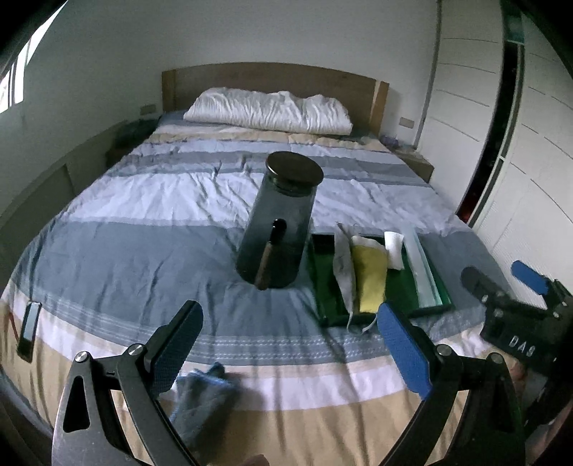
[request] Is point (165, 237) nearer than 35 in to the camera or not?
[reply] Yes.
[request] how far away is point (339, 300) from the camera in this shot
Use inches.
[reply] It's about 15.8 in away.
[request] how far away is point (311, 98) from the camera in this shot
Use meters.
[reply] About 1.230 m from the camera.
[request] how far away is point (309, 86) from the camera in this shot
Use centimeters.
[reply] Approximately 134.6 cm.
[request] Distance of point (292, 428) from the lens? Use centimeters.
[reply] Maybe 23.2 cm.
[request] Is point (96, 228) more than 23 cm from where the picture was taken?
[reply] Yes.
